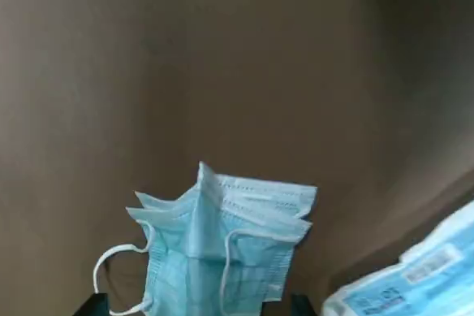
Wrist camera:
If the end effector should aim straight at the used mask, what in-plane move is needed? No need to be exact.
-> 5 mm right, 10 mm up
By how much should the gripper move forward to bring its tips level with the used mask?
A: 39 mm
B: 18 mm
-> A
